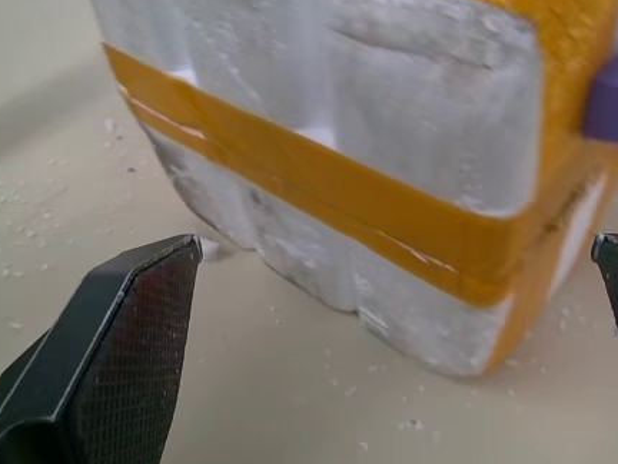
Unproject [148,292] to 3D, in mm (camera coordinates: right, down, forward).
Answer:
(-23, 9, 80)

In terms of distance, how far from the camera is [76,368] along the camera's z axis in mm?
63

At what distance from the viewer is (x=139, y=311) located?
76 mm

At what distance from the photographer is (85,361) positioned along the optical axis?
6.4cm

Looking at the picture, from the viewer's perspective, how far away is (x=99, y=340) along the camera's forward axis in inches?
2.64

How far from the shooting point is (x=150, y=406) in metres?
0.08

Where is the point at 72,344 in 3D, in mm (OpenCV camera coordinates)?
(-28, 13, 66)

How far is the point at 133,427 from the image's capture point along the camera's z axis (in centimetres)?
7.2

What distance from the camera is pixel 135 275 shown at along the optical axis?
79 mm

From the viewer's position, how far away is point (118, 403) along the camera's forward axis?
6.8 centimetres

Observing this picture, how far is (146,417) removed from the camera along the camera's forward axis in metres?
0.08

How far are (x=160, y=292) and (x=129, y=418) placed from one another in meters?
0.02

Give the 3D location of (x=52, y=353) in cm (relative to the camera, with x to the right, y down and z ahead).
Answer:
(-3.0, 1.4, 6.6)
